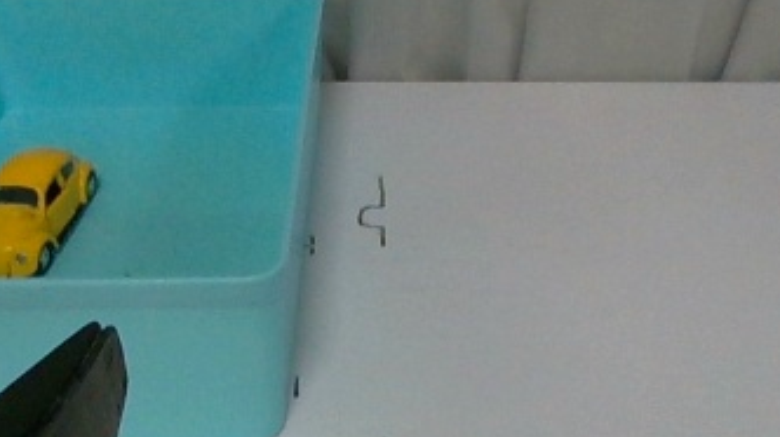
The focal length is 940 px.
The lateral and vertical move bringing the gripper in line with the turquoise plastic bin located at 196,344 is 9 cm to the left and 19 cm down.
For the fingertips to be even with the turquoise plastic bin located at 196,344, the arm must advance 20 cm.
